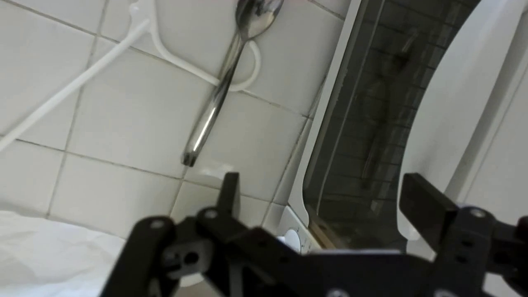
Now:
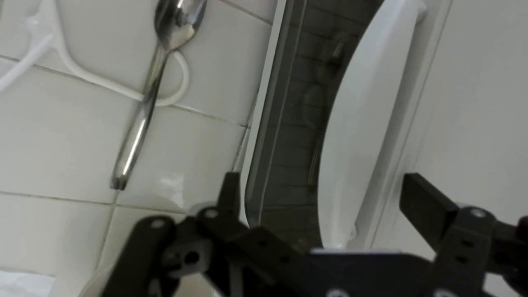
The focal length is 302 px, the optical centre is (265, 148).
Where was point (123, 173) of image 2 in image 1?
[194, 150]
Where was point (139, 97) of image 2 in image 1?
[215, 81]
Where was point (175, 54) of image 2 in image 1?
[251, 43]
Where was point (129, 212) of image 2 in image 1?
[193, 188]
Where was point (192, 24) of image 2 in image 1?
[272, 12]
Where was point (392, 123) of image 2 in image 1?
[482, 114]
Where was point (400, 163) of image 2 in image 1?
[488, 154]
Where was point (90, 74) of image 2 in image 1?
[175, 58]
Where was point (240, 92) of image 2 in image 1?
[305, 83]
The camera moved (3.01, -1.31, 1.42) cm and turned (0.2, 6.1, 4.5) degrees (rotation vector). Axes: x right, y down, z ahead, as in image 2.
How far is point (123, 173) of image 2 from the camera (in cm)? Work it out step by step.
In image 1: (194, 150)
Lens distortion: small
With the camera's turn undone = (194, 150) rotated by (-0.2, -6.1, -4.5) degrees = (160, 158)
Shift in x = 160 - 123 = 37 px
Pixels from centre = 160 - 265 = -105 px
Depth = (focal length * move right - pixels from centre * move ahead) / shift = (302 * 3.01 - (-105) * 1.42) / 37 = (909.02 - (-149.1)) / 37 = 1058.12 / 37 = 28.6 cm
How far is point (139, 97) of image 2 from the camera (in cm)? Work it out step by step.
In image 1: (215, 81)
Lens distortion: small
With the camera's turn undone = (215, 81) rotated by (-0.2, -6.1, -4.5) degrees = (176, 86)
Shift in x = 176 - 139 = 37 px
Pixels from centre = 176 - 265 = -89 px
Depth = (focal length * move right - pixels from centre * move ahead) / shift = (302 * 3.01 - (-89) * 1.42) / 37 = (909.02 - (-126.38)) / 37 = 1035.4 / 37 = 28.0 cm
